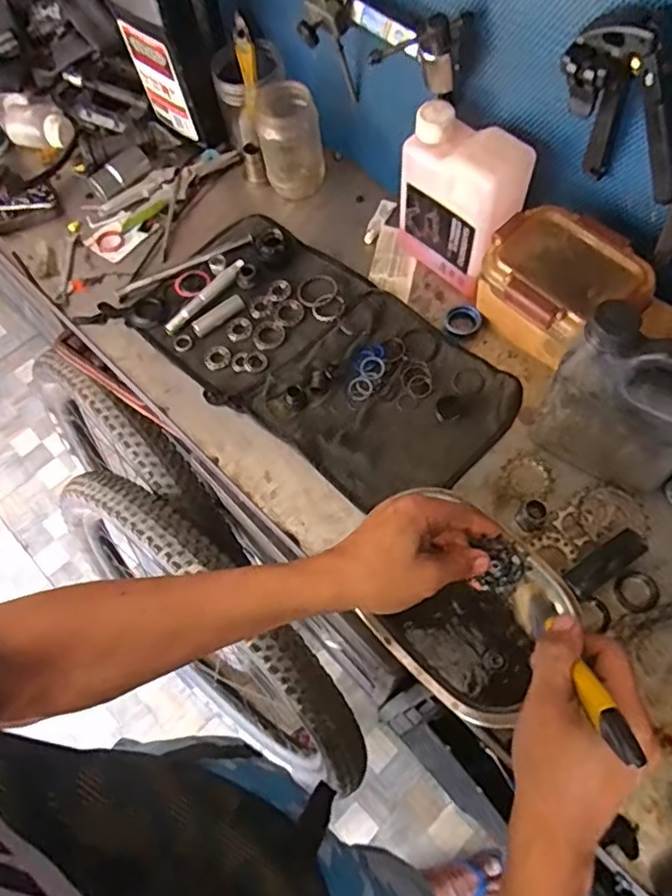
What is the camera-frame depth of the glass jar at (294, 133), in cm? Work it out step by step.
Edges: (279, 81), (301, 199)
Real size across the view ≈ 15.1 cm
Size in pixels = √((301 − 279)² + (199 − 81)²) = 120 px
Focal length ≈ 600 px
Depth = focal length × real size / size in pixels = 600 × 15.1 / 120 = 75.5 cm
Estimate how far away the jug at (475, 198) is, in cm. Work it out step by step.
Edges: (497, 126), (427, 268)
Real size across the view ≈ 17.0 cm
Size in pixels = √((497 − 427)² + (268 − 126)²) = 158 px
Depth = focal length × real size / size in pixels = 600 × 17.0 / 158 = 64.6 cm
